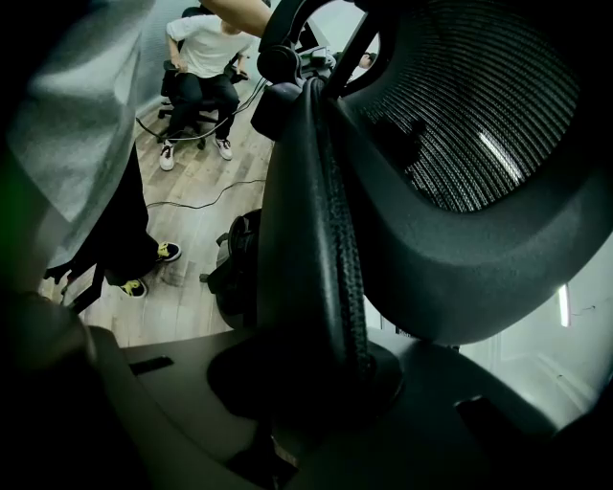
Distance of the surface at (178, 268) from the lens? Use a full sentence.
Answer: The surface at (178, 268) appears at a camera distance of 718 millimetres.
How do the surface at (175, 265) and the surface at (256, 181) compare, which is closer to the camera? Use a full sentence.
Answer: Depth-wise, of the surface at (175, 265) and the surface at (256, 181), the nearer is the surface at (175, 265).
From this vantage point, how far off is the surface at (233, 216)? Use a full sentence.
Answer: The distance between the camera and the surface at (233, 216) comes out to 1061 millimetres.
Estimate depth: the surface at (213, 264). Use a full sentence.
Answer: The surface at (213, 264) has a depth from the camera of 871 millimetres.
